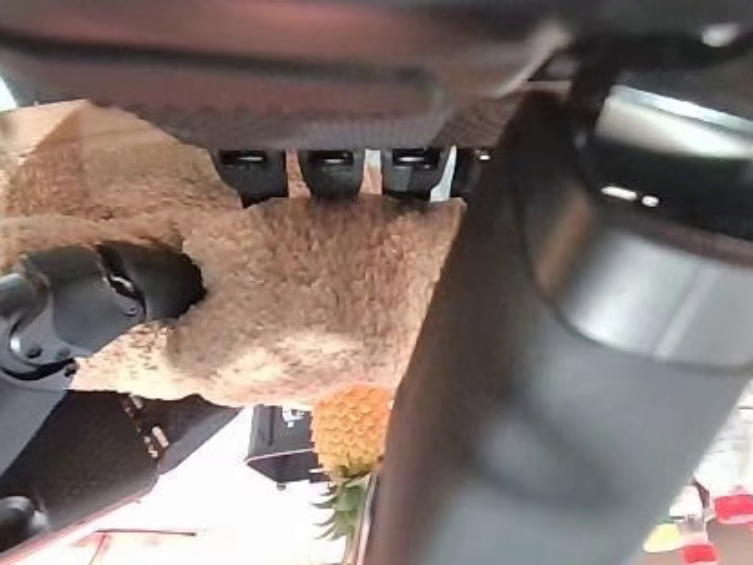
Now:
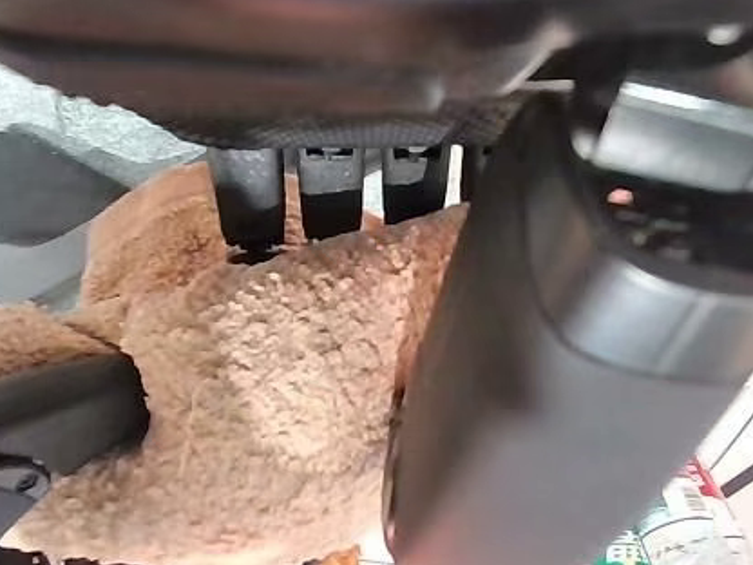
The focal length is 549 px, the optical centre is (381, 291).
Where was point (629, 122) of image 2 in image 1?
moved
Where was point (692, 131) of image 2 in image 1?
moved
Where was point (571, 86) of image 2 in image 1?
on the gripper
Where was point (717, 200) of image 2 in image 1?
on the gripper
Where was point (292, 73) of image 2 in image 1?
on the gripper
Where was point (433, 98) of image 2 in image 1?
on the gripper
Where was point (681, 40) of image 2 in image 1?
on the gripper
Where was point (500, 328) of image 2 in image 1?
on the gripper
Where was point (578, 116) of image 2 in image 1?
on the gripper
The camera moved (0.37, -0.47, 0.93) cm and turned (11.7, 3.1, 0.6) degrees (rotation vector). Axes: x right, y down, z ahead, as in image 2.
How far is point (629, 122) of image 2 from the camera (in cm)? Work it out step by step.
In image 1: it moved, so can't triangulate
Depth ≈ 5.5 cm
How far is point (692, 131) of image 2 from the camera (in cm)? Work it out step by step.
In image 1: it moved, so can't triangulate
Depth ≈ 5.6 cm
